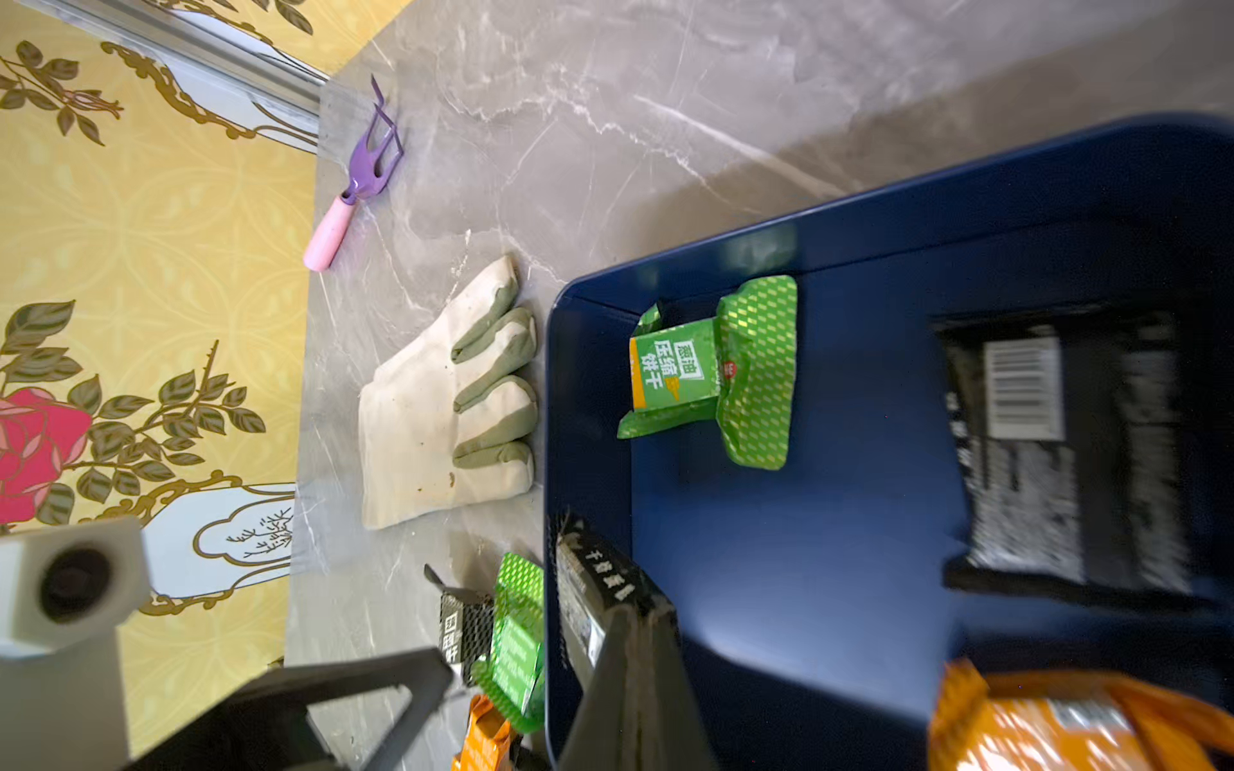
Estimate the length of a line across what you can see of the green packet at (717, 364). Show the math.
Physical size: about 6.8 cm
Edge pixels: (630, 354), (795, 374)
Size in pixels = sqrt((795 - 630)^2 + (374 - 354)^2) = 166 px
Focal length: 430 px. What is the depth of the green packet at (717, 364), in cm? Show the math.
Depth = focal length * physical size / size in pixels = 430 * 6.8 / 166 = 17.6 cm
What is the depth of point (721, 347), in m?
0.18
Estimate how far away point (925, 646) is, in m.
0.14
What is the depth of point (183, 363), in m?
0.53
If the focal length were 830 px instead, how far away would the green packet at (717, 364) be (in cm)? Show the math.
Depth = focal length * physical size / size in pixels = 830 * 6.8 / 166 = 34.0 cm
